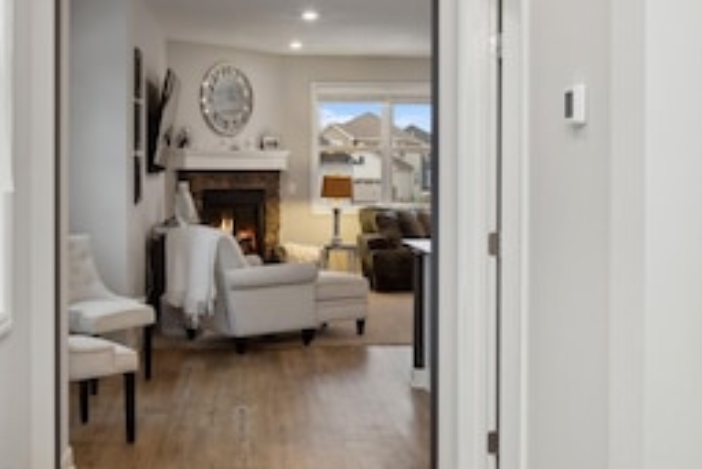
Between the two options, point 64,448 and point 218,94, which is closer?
point 64,448

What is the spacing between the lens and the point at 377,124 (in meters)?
10.8

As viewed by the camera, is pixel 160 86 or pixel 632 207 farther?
pixel 160 86

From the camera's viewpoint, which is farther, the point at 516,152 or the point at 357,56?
the point at 357,56

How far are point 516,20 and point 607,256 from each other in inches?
56.8

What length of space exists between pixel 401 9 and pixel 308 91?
9.20 ft

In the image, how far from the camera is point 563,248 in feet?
8.46

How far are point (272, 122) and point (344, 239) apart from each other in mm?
1539

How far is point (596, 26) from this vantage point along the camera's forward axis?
227cm

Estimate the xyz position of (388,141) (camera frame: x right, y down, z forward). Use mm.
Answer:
(400, -1038, 10761)

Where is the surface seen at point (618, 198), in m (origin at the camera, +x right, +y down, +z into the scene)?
(0.54, -0.08, 2.01)

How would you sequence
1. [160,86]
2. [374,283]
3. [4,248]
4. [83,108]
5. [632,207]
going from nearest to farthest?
[632,207]
[4,248]
[83,108]
[160,86]
[374,283]

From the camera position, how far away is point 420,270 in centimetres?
616

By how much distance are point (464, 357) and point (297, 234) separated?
277 inches

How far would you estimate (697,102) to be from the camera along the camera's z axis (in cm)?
182

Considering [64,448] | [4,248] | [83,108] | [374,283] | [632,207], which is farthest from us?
[374,283]

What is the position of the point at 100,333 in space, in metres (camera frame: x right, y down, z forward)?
(-1.38, 0.54, 5.36)

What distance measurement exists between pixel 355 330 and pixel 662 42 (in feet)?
21.2

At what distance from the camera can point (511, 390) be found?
357 centimetres

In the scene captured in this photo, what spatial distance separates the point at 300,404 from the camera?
5626 mm

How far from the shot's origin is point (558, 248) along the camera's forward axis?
2.63 meters

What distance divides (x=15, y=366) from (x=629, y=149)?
7.50 feet

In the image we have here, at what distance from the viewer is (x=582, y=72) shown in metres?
2.38
